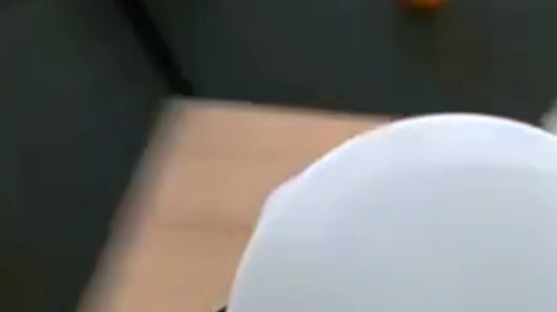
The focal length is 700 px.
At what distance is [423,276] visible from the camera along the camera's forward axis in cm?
5.9

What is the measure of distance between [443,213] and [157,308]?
244mm

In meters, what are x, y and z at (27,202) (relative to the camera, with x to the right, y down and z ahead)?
(-0.134, 0.026, 0.395)

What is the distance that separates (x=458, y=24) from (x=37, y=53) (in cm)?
25.9

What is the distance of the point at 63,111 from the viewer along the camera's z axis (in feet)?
1.402

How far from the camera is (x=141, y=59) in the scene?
0.436 metres

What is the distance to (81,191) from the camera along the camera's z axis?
0.391 meters

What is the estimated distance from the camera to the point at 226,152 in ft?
1.067

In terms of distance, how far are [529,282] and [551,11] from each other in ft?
1.197

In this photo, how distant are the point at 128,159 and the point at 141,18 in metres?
0.105

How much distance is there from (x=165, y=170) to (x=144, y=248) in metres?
0.039

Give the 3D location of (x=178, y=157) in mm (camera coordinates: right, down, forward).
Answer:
(-44, 1, 330)

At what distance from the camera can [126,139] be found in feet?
1.325

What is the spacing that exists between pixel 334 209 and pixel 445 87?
1.067ft

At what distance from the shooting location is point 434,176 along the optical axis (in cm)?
6.1

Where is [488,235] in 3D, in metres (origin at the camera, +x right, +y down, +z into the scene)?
(0.018, 0.007, 0.059)

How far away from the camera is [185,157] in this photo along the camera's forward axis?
0.329 meters

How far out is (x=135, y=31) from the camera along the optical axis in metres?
0.450
